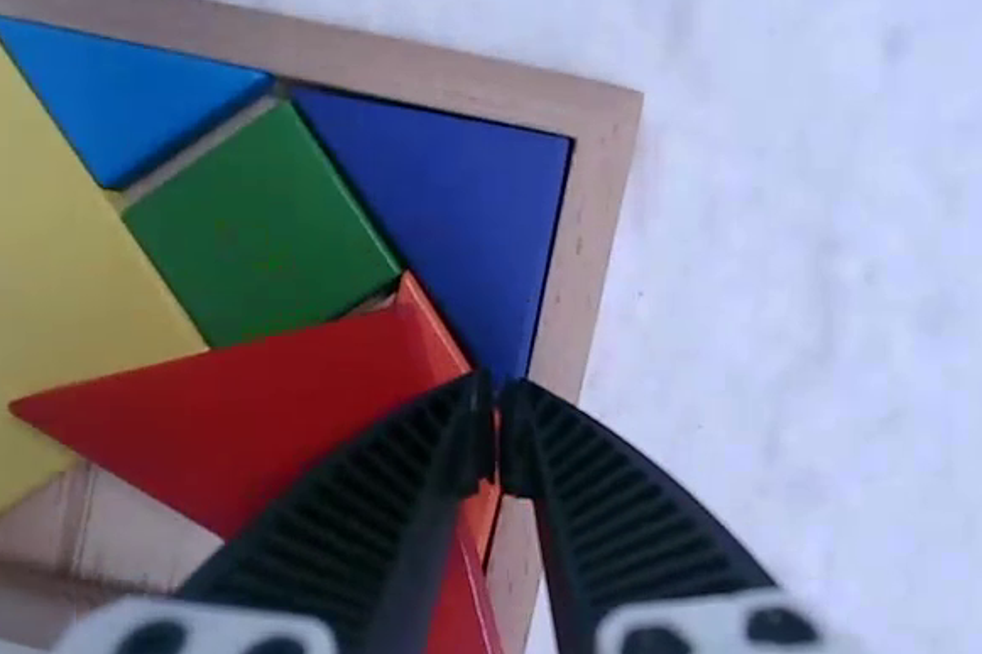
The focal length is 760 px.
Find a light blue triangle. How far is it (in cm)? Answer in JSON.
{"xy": [122, 87], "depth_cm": 12.7}
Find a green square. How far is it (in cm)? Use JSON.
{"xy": [257, 223], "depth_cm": 12.8}
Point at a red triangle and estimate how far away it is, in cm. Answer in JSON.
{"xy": [240, 418], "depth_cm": 12.4}
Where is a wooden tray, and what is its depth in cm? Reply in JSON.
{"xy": [597, 232], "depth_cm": 12.9}
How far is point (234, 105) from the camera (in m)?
0.129
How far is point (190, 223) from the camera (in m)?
0.128
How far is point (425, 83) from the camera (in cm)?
12.7
